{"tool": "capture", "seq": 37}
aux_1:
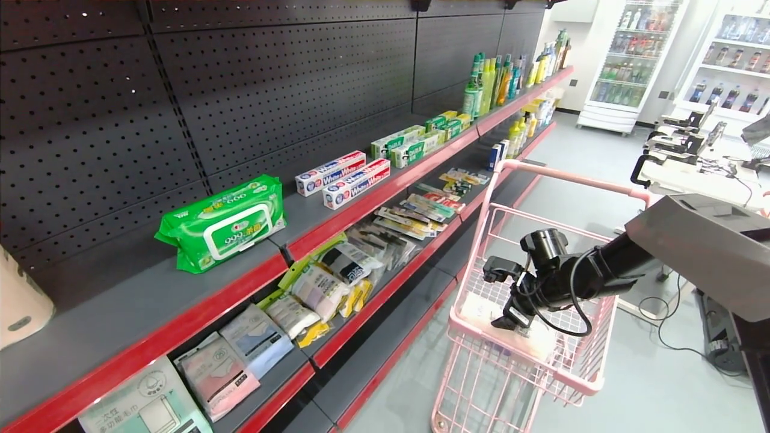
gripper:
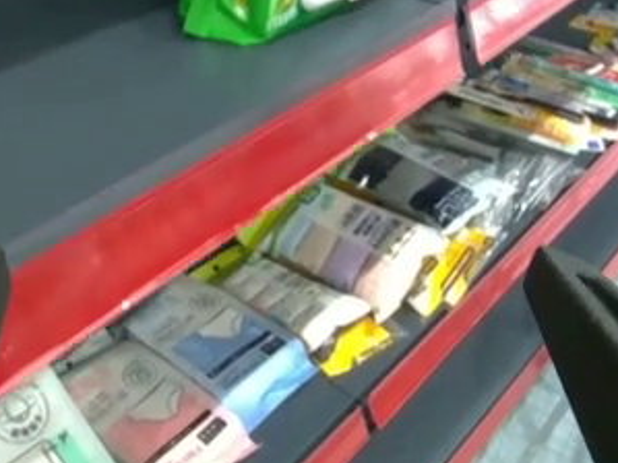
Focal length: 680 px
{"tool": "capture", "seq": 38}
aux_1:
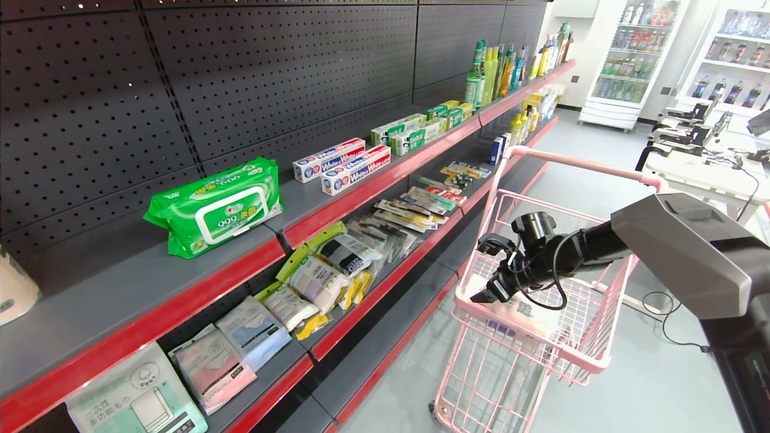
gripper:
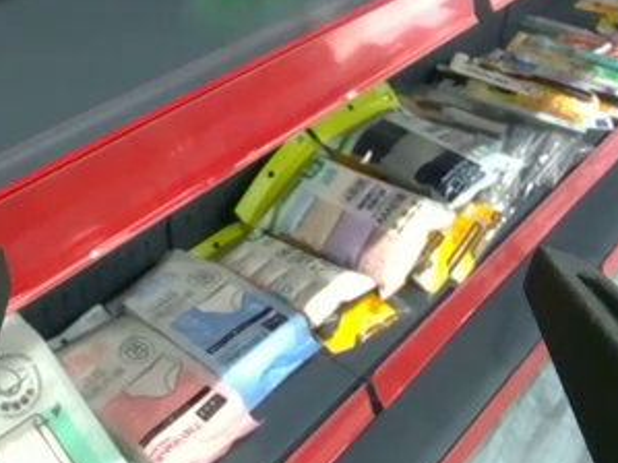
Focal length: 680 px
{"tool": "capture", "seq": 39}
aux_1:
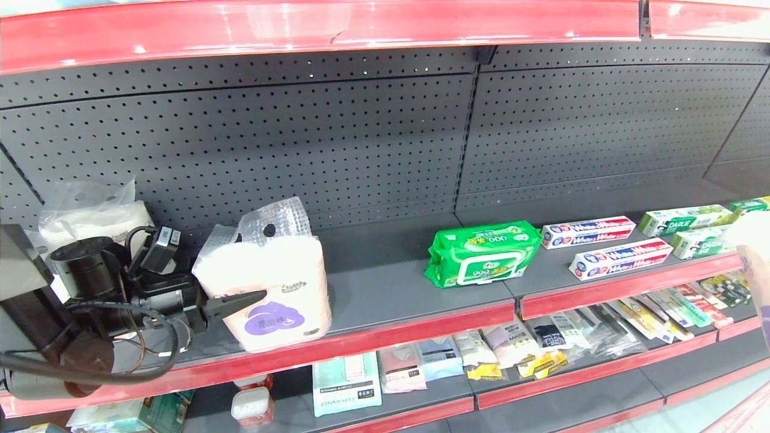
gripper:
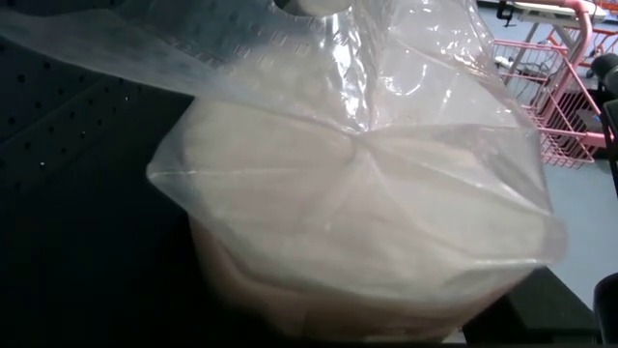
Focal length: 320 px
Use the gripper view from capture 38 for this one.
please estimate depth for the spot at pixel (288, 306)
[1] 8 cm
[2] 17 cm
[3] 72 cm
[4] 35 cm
[3] 72 cm
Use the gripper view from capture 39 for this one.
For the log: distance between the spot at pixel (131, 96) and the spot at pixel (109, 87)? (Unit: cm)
3 cm
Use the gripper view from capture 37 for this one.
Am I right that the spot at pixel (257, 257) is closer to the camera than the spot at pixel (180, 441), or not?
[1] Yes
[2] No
[2] No
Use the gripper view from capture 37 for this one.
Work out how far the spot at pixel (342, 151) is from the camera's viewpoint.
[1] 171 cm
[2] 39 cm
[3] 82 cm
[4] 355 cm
[2] 39 cm
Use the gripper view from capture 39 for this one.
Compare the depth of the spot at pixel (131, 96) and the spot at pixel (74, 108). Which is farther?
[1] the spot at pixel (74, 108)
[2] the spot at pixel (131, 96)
[2] the spot at pixel (131, 96)
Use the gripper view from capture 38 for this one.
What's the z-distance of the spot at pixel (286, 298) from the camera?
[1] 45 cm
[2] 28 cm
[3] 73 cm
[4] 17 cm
[3] 73 cm
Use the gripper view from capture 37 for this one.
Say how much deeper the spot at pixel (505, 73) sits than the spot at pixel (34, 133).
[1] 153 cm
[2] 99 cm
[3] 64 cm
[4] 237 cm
[2] 99 cm
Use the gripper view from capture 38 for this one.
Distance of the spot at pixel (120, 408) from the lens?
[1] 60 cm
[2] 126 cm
[1] 60 cm
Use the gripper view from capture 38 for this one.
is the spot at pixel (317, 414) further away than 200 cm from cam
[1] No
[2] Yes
[1] No
